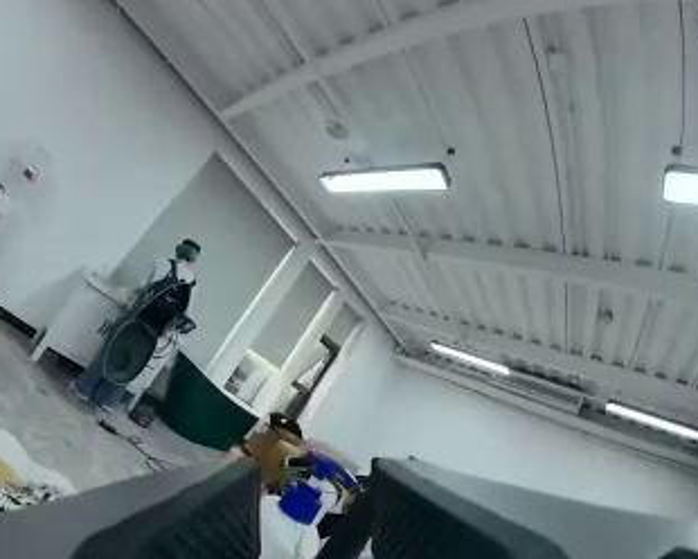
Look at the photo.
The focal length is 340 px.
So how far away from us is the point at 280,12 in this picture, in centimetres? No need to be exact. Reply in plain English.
The camera sees the point at 280,12 at a depth of 197 cm.

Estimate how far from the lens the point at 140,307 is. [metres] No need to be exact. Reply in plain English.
The range from the camera to the point at 140,307 is 2.19 m.

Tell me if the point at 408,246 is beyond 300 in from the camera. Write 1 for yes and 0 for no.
0

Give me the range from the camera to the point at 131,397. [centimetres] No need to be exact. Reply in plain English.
From the viewpoint of this photo, the point at 131,397 is 245 cm away.

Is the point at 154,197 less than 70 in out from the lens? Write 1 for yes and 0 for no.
0

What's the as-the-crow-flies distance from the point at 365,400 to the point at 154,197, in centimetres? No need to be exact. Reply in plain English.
The point at 365,400 and the point at 154,197 are 388 cm apart.

